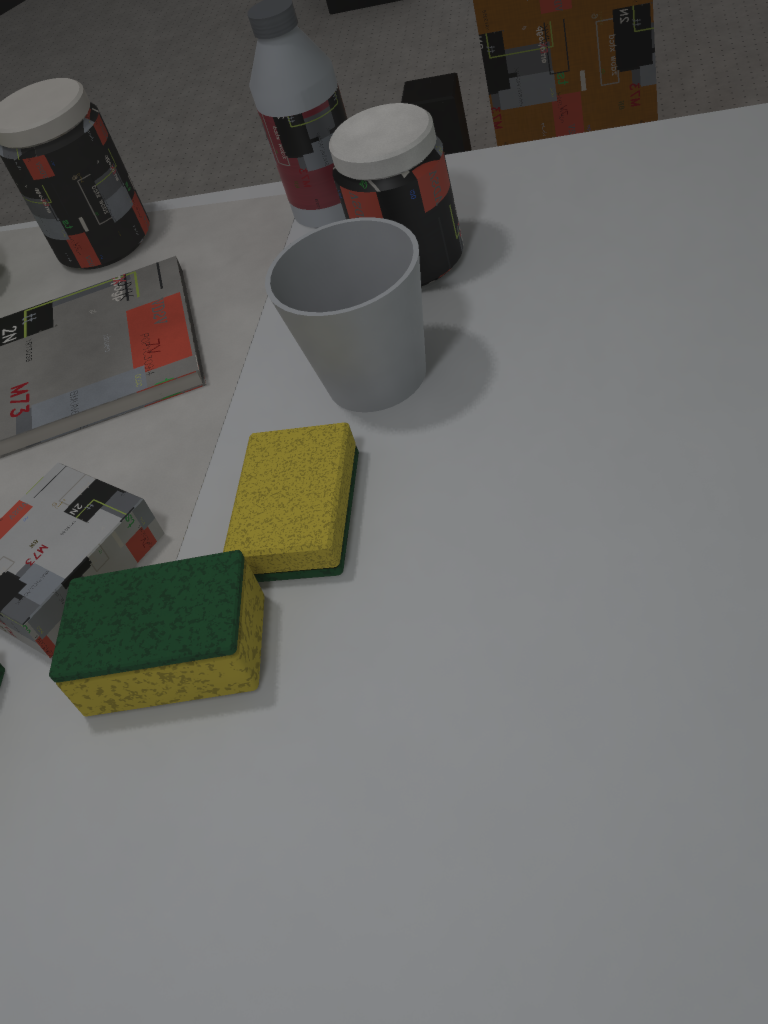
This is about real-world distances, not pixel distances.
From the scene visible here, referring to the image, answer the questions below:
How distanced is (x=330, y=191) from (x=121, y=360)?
0.628 ft

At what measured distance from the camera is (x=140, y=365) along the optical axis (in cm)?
66.9

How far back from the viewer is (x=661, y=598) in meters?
0.48

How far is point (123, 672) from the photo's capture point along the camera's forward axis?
0.48m

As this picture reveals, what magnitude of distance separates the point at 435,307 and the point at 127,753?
13.16 inches

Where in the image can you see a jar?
(399, 179)

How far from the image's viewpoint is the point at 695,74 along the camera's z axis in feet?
8.36

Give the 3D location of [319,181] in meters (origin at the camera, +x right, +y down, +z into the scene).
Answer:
(-0.045, -0.230, 0.723)

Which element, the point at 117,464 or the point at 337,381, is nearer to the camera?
the point at 337,381

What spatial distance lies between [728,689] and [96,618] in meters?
0.29

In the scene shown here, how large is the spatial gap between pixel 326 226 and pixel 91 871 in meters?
0.36

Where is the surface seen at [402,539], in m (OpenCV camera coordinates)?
(0.010, 0.014, 0.538)

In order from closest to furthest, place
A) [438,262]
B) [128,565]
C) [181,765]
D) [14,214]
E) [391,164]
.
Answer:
1. [181,765]
2. [128,565]
3. [391,164]
4. [438,262]
5. [14,214]

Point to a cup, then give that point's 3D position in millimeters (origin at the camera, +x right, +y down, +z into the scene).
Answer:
(367,335), at (-9, -94, 555)

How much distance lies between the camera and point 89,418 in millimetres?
658

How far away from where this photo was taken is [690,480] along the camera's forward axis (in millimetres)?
519

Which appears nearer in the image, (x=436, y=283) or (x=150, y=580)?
(x=150, y=580)

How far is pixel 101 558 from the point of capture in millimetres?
547

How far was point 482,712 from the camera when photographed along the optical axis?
46.0 cm
